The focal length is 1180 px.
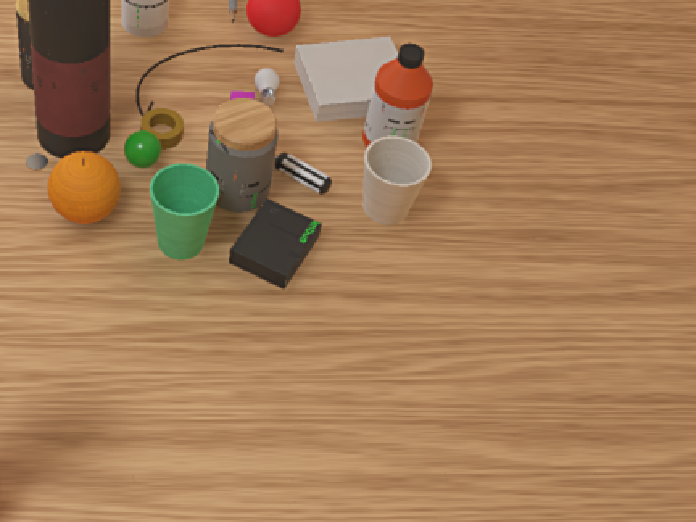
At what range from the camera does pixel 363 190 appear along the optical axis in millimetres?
1378

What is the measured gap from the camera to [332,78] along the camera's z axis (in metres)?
1.477

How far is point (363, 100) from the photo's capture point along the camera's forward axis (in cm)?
146.1

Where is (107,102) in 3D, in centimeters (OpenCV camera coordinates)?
(-27.8, -18.3, 133.9)

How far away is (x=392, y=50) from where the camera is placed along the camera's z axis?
60.06 inches

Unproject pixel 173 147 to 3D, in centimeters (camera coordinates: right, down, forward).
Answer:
(-21.1, -13.7, 140.7)

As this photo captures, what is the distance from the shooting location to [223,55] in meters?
1.519

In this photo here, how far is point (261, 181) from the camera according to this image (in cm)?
132.5

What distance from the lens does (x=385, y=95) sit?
1.374 metres

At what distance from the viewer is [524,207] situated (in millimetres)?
1433

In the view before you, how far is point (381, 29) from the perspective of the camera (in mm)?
1596
